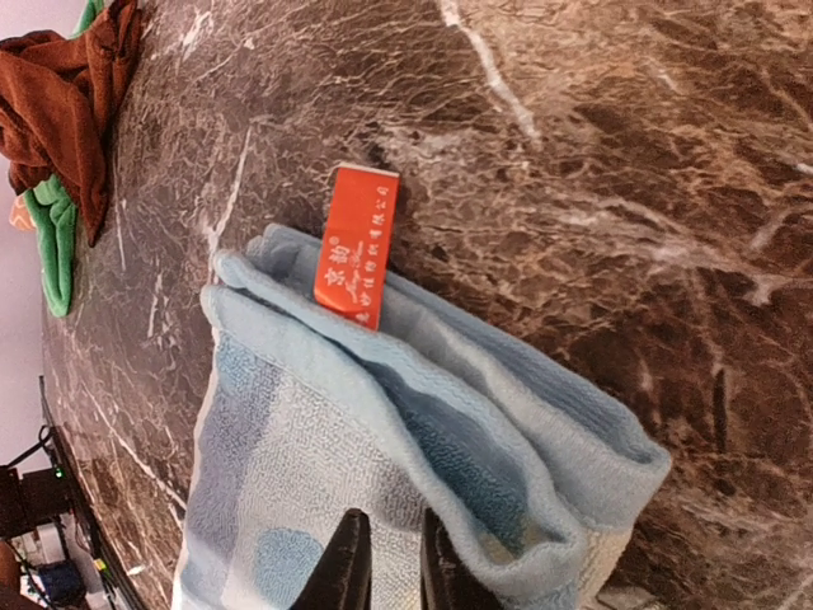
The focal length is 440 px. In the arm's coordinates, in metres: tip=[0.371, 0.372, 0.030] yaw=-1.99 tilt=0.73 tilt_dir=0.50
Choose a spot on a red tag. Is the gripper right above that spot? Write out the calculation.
Red tag: pixel (351, 272)
Going straight down, the gripper lands at: (402, 523)
Gap right in the image ~ -0.012 m
Gap up in the image ~ 0.059 m
Image right, in the arm's axes = (cos(yaw), sin(yaw)) = (cos(-1.99), sin(-1.99)) = (-0.407, -0.913)
Image up, in the arm's axes = (-sin(yaw), cos(yaw)) = (0.913, -0.407)
Move = gap right * image right + gap up * image up = -0.012 * (-0.407, -0.913) + 0.059 * (0.913, -0.407) = (0.059, -0.013) m
Target = tip + move = (0.371, 0.372) + (0.059, -0.013) = (0.430, 0.359) m
Length of the move = sqrt(0.059**2 + (-0.013)**2) = 0.060 m
Lined up (within 0.02 m)? 0.060 >= 0.02, so no
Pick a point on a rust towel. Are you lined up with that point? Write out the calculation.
Rust towel: pixel (64, 88)
Going straight down, the gripper lands at: (402, 523)
Gap right in the image ~ -0.268 m
Gap up in the image ~ 0.206 m
Image right, in the arm's axes = (cos(yaw), sin(yaw)) = (cos(-1.99), sin(-1.99)) = (-0.407, -0.913)
Image up, in the arm's axes = (-sin(yaw), cos(yaw)) = (0.913, -0.407)
Move = gap right * image right + gap up * image up = -0.268 * (-0.407, -0.913) + 0.206 * (0.913, -0.407) = (0.297, 0.161) m
Target = tip + move = (0.371, 0.372) + (0.297, 0.161) = (0.668, 0.533) m
Length of the move = sqrt(0.297**2 + 0.161**2) = 0.338 m
Lined up (within 0.02 m)? 0.338 >= 0.02, so no
